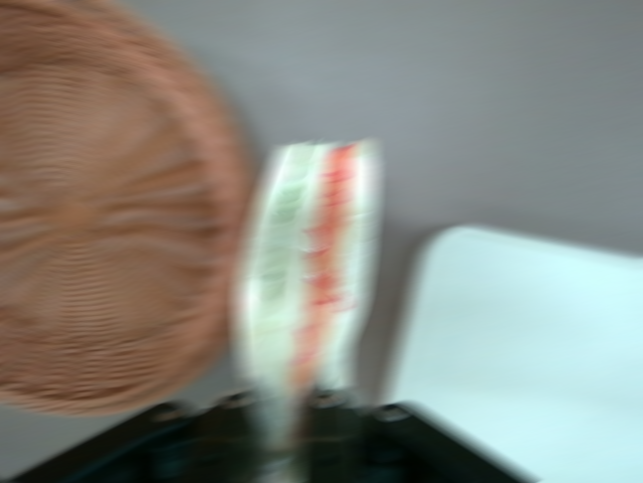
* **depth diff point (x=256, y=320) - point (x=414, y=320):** -185 mm
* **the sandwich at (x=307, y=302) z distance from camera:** 139 mm
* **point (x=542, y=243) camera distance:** 306 mm
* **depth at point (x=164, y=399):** 348 mm
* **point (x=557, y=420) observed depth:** 338 mm
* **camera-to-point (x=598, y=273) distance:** 310 mm
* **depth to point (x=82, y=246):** 303 mm
